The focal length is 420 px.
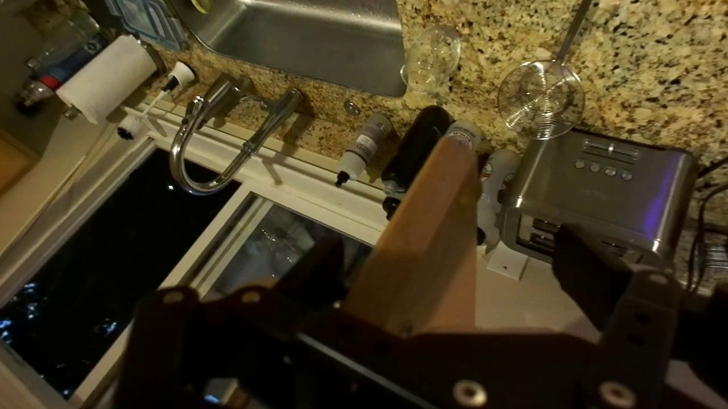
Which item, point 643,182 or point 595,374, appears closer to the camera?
point 595,374

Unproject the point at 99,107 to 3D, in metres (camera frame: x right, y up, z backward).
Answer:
(-0.876, 0.323, -1.369)

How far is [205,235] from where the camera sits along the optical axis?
118.5 cm

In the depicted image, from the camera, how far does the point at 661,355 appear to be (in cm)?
8.0

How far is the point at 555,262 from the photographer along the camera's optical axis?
0.162 meters

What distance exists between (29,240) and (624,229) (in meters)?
1.580

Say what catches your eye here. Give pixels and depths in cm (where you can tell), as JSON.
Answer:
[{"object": "open light-brown wooden door", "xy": [424, 253]}, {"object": "granite desk", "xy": [654, 74], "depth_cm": 61.3}, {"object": "sink", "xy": [318, 45], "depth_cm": 116.4}, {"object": "steel toaster", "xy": [606, 199], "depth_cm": 66.5}]

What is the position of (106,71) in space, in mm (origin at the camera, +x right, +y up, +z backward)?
(-856, 443, -1374)

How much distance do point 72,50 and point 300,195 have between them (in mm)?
985

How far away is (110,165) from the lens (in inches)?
56.42

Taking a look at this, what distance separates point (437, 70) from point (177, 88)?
0.986 m

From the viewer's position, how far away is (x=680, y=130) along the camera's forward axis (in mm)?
662

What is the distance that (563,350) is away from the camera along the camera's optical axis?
9.1cm

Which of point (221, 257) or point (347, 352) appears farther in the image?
point (221, 257)

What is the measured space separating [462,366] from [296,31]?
50.69 inches

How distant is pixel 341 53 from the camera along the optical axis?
112.2 cm

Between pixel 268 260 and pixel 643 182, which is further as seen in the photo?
pixel 268 260

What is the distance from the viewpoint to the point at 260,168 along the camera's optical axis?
121.9cm
